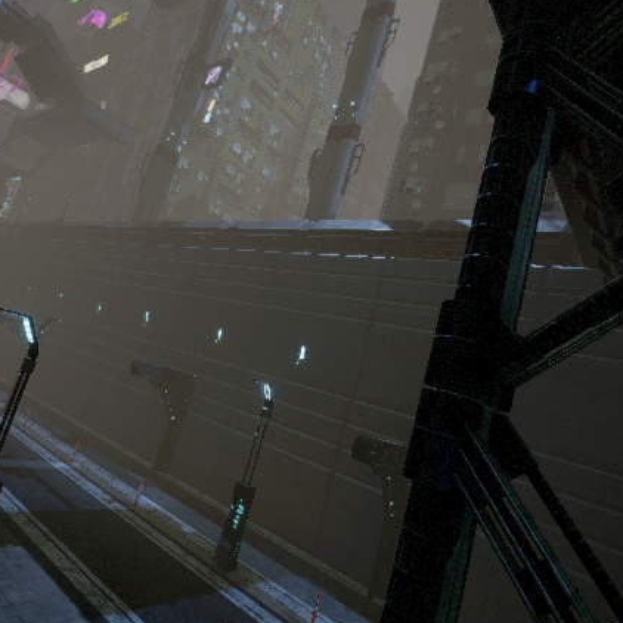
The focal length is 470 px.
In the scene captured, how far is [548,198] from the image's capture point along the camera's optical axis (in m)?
18.2

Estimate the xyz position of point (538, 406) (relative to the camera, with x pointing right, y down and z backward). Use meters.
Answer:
(7.05, 2.95, -15.28)

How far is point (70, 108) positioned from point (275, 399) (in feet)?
137

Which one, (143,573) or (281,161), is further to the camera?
(281,161)

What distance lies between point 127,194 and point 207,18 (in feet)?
71.3

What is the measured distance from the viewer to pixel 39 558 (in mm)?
11550

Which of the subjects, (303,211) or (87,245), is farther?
(303,211)

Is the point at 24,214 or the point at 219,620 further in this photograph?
the point at 24,214

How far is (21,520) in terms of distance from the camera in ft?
43.6

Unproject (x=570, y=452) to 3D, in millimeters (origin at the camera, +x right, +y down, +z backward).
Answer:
(7591, 4127, -14477)

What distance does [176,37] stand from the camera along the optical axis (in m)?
61.2

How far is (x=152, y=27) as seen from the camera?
6467 cm

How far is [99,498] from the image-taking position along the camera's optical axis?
17.0m

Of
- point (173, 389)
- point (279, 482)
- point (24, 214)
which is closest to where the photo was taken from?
point (279, 482)

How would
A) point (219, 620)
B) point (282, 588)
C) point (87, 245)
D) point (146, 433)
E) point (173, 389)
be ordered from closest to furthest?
1. point (219, 620)
2. point (282, 588)
3. point (173, 389)
4. point (146, 433)
5. point (87, 245)

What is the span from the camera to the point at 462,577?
144 inches

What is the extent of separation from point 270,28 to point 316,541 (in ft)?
207

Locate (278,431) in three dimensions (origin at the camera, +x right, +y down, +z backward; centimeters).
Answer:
(-147, 510, -2025)

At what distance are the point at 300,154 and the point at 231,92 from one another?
44.6 ft

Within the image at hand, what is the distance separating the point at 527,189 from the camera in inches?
151

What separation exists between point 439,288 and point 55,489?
15.7 m

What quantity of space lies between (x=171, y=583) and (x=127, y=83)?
67653mm

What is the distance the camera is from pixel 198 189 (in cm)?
5637
